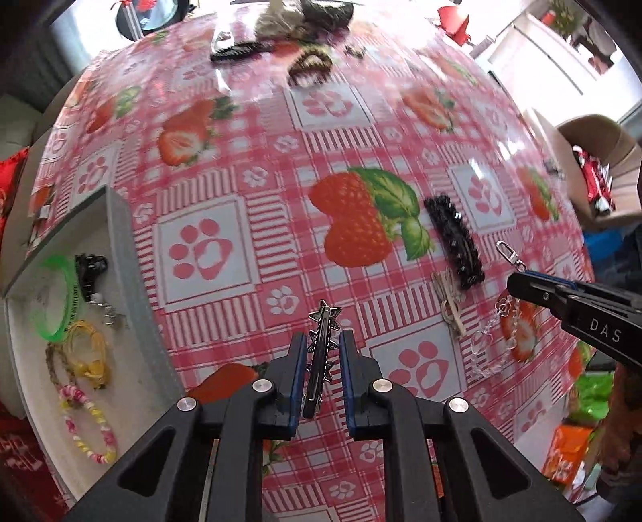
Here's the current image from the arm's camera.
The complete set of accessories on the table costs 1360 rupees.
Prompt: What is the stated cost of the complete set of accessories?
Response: The complete set of accessories costs 1360 rupees.

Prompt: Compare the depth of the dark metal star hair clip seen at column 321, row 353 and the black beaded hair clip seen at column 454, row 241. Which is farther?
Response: the black beaded hair clip

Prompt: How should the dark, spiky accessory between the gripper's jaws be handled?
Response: It should be gripped gently, keeping its pointed studs away from skin and anything they might snag.

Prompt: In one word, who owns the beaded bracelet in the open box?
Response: Unknown

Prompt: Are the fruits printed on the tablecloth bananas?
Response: No, they are strawberries.

